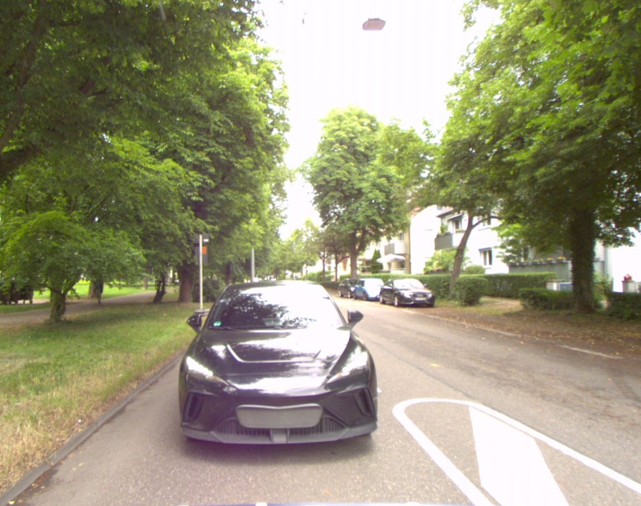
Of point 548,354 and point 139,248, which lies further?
point 139,248

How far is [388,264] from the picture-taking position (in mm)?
55741

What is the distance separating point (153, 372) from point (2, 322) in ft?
31.7

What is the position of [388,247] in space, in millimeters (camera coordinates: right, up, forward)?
(7093, 519, 51629)

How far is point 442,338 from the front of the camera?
11845 millimetres

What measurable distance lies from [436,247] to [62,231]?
3375 cm

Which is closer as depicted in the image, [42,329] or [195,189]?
[42,329]

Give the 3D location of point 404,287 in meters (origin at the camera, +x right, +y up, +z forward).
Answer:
(4.29, -1.92, 24.93)

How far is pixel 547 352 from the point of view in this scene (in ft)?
32.1

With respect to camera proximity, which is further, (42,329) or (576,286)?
(576,286)

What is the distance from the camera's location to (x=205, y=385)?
3.64 meters

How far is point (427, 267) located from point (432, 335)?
2722cm

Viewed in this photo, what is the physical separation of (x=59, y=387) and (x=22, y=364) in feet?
6.32

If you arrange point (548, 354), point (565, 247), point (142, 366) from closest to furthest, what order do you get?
point (142, 366)
point (548, 354)
point (565, 247)

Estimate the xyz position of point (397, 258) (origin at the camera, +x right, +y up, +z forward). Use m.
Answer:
(7.90, -0.72, 50.11)

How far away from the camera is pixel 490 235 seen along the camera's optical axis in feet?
91.5

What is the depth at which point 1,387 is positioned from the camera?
533cm

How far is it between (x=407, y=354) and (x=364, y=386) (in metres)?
6.07

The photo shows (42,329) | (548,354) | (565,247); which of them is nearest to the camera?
(548,354)

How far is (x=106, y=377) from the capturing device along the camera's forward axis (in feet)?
20.3

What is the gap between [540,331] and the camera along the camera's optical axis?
13.4 metres

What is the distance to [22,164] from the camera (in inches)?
246

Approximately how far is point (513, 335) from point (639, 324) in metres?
3.25
